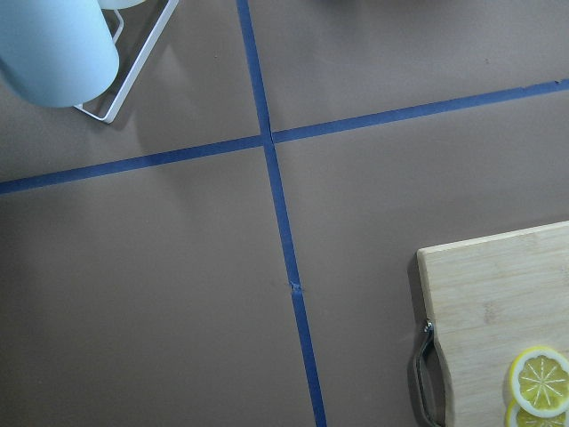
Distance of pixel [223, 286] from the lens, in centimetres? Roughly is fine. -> About 37 cm.
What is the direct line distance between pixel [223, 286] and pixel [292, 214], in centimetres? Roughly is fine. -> About 9 cm.
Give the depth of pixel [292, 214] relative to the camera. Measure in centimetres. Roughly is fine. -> About 37 cm.
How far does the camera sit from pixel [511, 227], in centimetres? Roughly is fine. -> About 37 cm.
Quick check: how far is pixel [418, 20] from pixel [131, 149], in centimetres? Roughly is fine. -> About 28 cm.
